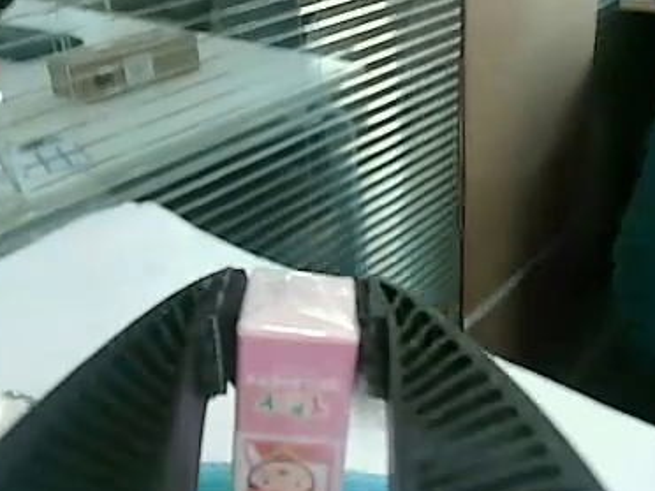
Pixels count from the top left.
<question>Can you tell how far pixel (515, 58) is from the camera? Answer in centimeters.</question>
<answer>about 126.6 cm</answer>
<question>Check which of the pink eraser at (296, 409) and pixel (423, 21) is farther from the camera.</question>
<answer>pixel (423, 21)</answer>
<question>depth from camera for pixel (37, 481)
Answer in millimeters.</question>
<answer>about 87 mm</answer>
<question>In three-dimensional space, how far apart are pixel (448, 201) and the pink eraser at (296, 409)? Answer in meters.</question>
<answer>about 1.138 m</answer>
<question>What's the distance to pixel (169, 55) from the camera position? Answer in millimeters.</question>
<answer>about 830 mm</answer>
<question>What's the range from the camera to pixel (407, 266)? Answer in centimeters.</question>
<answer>about 120.2 cm</answer>
